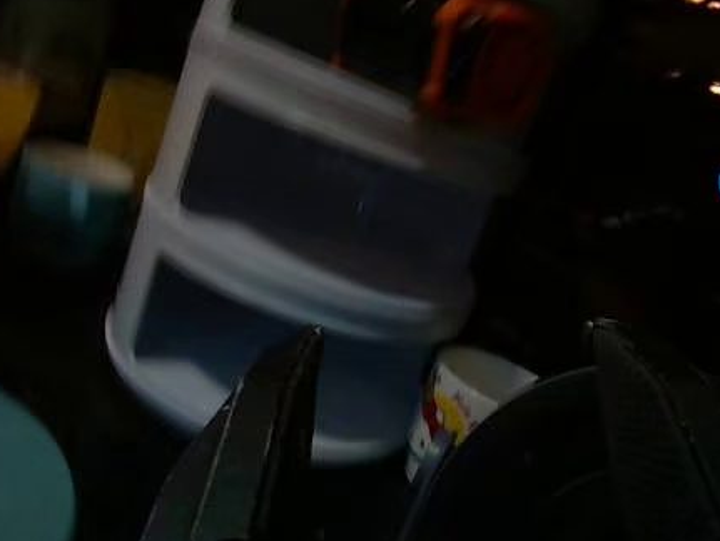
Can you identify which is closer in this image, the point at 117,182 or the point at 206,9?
the point at 206,9

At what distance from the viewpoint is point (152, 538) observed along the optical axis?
70 millimetres

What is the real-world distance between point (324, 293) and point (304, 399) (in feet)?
0.916

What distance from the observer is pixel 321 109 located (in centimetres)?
36.3

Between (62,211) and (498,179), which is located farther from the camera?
(62,211)

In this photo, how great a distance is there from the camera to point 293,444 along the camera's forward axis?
8.6 centimetres

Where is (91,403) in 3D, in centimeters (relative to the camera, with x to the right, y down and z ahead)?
(-15.0, 7.4, 39.1)

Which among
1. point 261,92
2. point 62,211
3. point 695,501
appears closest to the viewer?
point 695,501

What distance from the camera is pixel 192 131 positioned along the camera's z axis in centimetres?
39.1

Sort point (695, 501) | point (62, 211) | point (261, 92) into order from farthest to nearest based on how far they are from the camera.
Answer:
point (62, 211)
point (261, 92)
point (695, 501)

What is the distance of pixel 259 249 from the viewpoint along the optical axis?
0.381 m

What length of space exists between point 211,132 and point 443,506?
0.897 feet

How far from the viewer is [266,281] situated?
37.5 centimetres

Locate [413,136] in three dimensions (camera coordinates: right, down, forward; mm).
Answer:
(29, -73, 357)

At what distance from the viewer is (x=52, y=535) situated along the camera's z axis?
0.866 ft

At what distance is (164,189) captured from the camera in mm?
405

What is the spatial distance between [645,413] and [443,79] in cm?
27.4

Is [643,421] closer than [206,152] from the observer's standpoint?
Yes

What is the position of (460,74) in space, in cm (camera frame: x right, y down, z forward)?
(5.2, -10.2, 33.9)

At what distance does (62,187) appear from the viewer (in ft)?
1.661

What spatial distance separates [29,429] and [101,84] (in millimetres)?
410

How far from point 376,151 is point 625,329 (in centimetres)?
27.1

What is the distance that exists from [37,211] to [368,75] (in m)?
0.290
